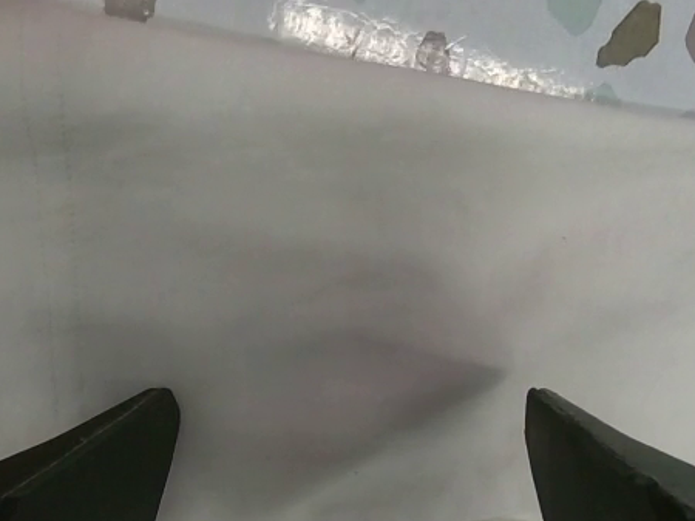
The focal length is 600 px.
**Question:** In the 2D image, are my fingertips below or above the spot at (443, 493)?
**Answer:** above

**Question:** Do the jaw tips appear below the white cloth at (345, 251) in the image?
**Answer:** yes

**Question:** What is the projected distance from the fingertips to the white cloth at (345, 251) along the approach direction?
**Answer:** about 1.1 in

